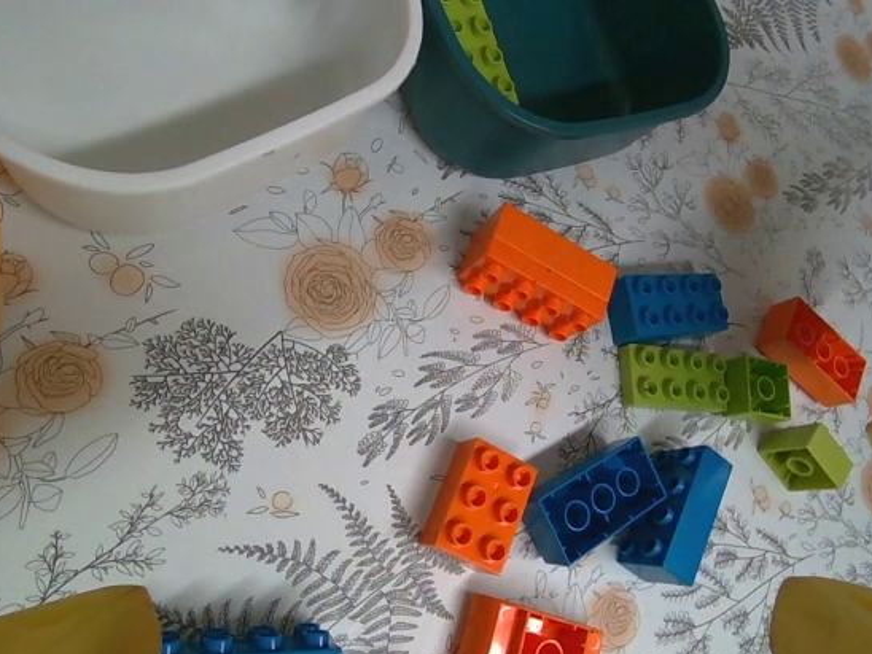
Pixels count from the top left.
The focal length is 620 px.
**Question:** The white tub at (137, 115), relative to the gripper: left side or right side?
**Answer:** left

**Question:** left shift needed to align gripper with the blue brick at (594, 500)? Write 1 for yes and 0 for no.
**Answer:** 0

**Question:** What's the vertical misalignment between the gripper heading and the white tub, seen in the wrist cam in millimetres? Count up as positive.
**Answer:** 61

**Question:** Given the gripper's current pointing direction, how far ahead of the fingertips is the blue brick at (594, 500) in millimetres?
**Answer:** 162

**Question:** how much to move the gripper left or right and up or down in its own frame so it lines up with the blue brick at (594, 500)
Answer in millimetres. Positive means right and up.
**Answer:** [62, -100]

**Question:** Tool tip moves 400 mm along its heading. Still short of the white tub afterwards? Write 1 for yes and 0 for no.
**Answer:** 0

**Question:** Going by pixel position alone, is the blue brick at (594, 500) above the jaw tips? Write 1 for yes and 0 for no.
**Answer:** 1

